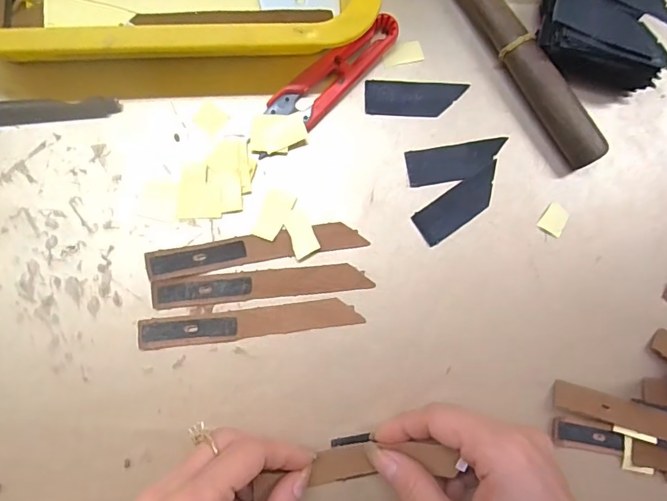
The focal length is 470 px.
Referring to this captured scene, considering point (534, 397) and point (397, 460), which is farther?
point (534, 397)

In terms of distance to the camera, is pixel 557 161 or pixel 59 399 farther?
pixel 557 161

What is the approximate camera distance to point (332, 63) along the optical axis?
29.4cm

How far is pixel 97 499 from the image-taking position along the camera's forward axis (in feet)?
0.84

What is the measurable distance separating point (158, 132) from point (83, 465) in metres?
0.19

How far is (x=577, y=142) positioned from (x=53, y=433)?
1.152ft

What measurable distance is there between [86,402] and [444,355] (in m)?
0.21

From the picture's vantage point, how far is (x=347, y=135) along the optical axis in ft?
0.97

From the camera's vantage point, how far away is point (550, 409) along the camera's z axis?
0.942ft

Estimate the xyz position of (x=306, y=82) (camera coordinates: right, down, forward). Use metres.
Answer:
(-0.017, -0.104, 0.292)

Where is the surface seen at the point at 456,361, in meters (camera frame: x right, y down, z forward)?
(0.074, 0.068, 0.286)

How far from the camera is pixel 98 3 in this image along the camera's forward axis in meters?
0.27

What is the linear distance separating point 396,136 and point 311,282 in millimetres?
108

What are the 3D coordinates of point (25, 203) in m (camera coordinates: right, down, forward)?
(-0.178, -0.027, 0.272)

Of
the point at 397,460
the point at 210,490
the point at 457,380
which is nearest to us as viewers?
the point at 210,490

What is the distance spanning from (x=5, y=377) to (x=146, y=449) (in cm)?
8.7

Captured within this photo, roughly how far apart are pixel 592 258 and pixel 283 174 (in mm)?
204

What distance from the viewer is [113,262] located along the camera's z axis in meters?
0.27

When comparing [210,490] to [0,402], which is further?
[0,402]

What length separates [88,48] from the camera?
24.9 cm

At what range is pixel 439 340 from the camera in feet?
0.94

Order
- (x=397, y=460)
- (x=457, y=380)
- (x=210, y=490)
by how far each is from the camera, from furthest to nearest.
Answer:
(x=457, y=380) > (x=397, y=460) > (x=210, y=490)

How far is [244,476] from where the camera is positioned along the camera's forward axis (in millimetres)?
218
